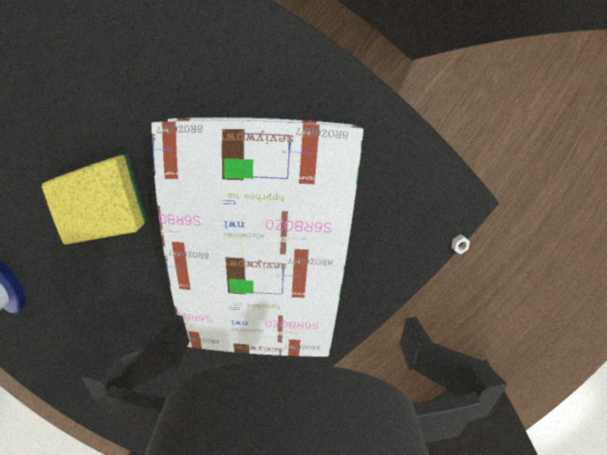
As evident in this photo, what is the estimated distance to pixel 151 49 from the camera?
0.639 feet

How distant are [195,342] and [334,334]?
0.155 m

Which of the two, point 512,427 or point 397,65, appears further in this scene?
point 512,427

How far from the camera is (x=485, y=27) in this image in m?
0.428

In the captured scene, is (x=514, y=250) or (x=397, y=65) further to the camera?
(x=514, y=250)

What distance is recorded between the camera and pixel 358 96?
0.220 metres

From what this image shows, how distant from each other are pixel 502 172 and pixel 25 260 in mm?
1512

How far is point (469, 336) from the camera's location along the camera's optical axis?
149.4cm

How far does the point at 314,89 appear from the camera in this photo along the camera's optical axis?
0.217 metres

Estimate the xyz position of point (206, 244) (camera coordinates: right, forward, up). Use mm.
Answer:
(-80, 236, -14)

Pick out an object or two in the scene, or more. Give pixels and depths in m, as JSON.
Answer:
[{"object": "book", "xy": [256, 228], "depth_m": 0.231}, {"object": "nut", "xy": [462, 246], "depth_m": 0.277}, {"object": "sponge", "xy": [96, 201], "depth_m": 0.223}]

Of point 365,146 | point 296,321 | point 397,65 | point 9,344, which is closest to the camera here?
point 365,146

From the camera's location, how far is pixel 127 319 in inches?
12.36

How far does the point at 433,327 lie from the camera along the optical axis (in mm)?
1434

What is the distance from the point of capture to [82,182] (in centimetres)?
21.5

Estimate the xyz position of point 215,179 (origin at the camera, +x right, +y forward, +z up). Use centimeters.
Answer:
(-6.6, 21.3, 3.6)

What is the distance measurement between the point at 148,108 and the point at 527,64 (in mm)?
1404

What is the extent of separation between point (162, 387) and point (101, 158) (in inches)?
13.47
